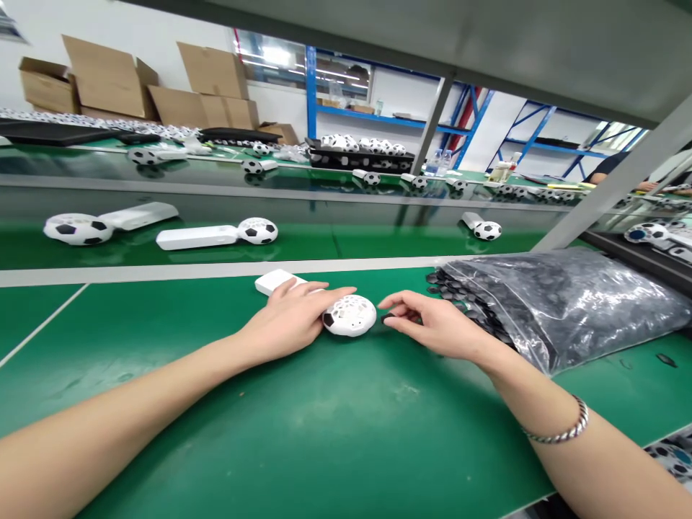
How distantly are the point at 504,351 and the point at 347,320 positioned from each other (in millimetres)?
158

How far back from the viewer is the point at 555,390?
0.554 ft

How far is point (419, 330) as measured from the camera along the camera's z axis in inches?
8.65

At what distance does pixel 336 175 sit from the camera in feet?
3.516

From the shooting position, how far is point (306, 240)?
580mm

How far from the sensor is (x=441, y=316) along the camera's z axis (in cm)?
20.8

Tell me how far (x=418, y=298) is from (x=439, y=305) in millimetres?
24

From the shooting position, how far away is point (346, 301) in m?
0.268

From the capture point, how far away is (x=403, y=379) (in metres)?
0.248

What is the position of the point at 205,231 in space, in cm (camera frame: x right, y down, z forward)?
(-23.7, -6.3, 42.8)

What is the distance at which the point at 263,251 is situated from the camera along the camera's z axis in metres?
0.476

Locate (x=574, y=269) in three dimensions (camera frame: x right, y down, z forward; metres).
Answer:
(0.397, 0.023, 0.341)

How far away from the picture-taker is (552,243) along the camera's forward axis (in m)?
0.445

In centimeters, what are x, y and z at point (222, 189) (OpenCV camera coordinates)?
(-49.8, -37.8, 101.0)
